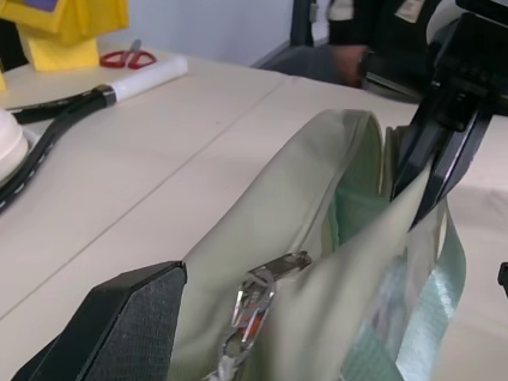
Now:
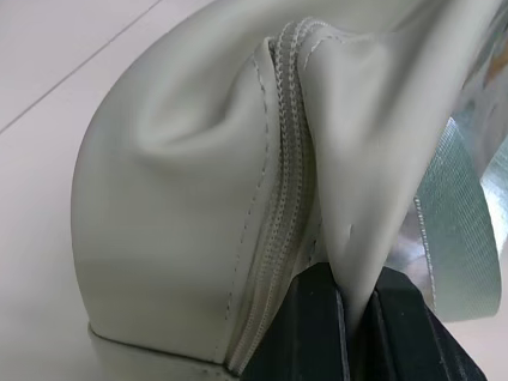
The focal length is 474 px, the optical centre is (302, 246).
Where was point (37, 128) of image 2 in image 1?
[92, 264]
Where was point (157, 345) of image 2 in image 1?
out of view
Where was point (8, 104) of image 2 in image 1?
[70, 245]
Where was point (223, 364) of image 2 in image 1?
out of view
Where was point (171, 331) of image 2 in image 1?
out of view
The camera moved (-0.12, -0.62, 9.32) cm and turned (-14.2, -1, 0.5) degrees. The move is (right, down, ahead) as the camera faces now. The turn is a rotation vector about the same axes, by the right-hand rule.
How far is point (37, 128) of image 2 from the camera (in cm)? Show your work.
In image 1: (92, 264)
Lens distortion: small
Without the rotation = (92, 264) rotated by (14.2, 1, -0.5) degrees = (97, 147)
Parallax in x = 97 - 37 = 60 px
Pixels from centre = 97 - 302 = -205 px
Depth = (focal length * move right - pixels from centre * move ahead) / parallax = (474 * (-0.12) - (-205) * 9.32) / 60 = (-56.88 - (-1910.6)) / 60 = 1853.72 / 60 = 30.9 cm
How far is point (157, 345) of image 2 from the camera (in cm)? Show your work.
In image 1: out of view, so can't triangulate
Depth: about 11.7 cm
